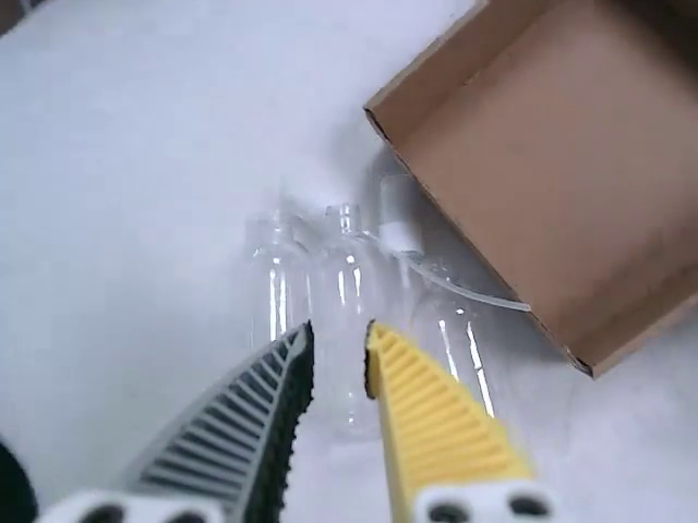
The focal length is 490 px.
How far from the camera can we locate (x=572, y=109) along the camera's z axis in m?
0.265

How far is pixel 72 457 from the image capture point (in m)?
0.341

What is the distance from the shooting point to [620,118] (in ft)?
0.844

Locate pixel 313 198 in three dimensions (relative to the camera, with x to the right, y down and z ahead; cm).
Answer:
(-2.3, -4.0, 30.4)

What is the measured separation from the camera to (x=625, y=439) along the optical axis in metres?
0.245

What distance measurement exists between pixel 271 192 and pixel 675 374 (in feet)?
0.792

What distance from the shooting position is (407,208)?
0.931 ft

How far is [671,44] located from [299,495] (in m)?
0.320

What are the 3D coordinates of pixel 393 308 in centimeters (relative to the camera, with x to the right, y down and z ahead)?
(2.5, 2.6, 28.4)

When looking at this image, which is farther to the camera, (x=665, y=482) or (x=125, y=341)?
(x=125, y=341)

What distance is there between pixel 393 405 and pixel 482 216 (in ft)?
0.619

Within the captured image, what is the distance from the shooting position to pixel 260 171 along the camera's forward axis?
318 millimetres

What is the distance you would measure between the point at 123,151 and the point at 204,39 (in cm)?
9.8

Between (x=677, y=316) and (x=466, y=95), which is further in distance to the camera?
(x=466, y=95)

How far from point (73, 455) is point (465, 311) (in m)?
0.284

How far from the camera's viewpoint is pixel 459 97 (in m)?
0.281

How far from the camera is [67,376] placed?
1.163 ft

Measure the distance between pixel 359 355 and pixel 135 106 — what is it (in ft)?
0.788

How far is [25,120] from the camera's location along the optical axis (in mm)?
395

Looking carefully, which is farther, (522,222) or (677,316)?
(522,222)

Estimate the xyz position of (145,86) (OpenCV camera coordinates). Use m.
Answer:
(-0.146, -0.127, 0.353)
